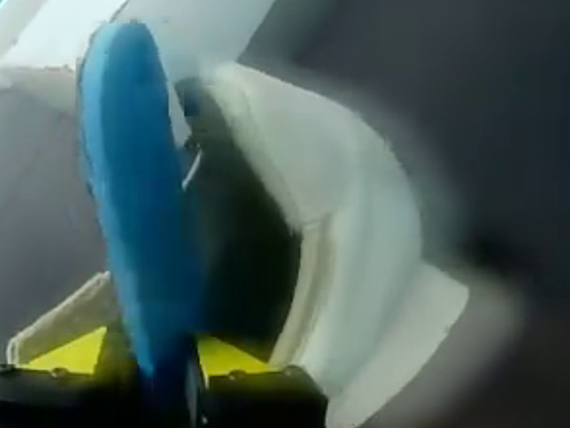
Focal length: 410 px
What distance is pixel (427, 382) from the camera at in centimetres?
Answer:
About 14.6cm from the camera.
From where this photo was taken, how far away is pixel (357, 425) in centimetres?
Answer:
It's 15.0cm away.
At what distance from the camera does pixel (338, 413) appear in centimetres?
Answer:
It's roughly 15.4cm from the lens.
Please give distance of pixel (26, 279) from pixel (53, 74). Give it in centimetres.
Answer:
About 20.0cm.
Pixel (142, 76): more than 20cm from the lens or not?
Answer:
no
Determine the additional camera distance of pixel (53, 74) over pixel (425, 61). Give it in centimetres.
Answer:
My estimate is 5.0cm.
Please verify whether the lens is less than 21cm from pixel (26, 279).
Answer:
no
